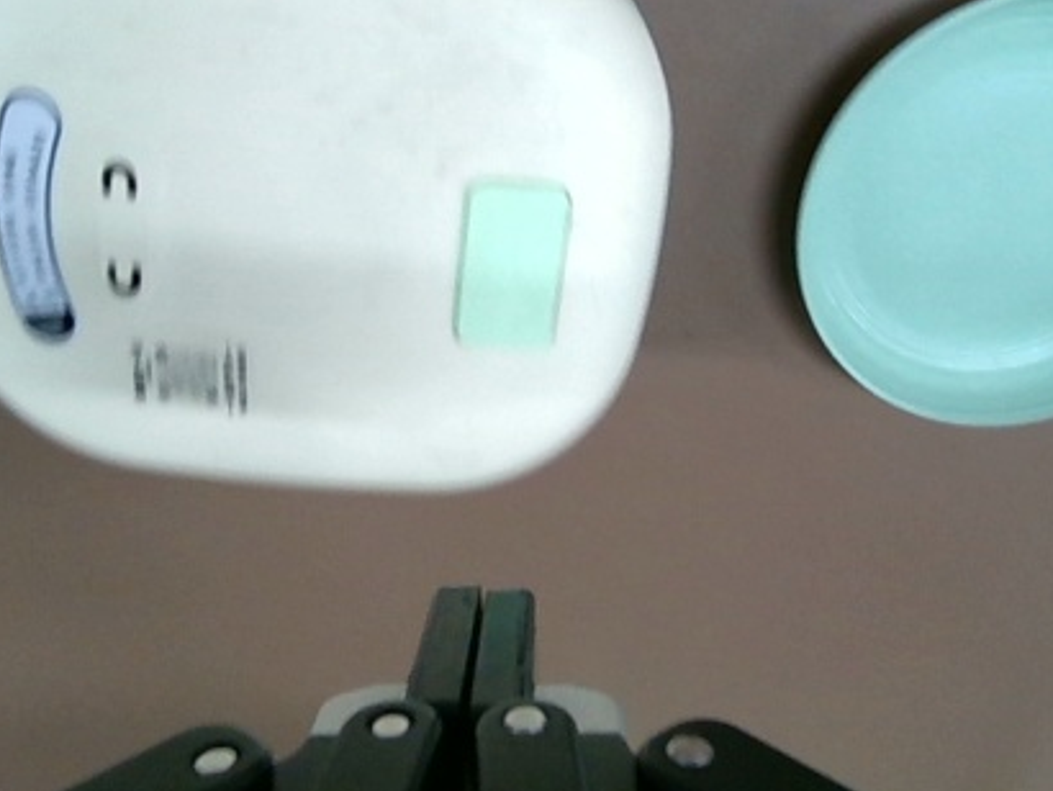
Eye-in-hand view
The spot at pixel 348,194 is 7.3 in above the work surface.
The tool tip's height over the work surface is 11.4 in.
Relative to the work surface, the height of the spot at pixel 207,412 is 7.3 in.
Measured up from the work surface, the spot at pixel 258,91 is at 7.3 in.
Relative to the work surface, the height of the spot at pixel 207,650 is 0.0 in.
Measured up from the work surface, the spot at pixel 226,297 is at 7.3 in.
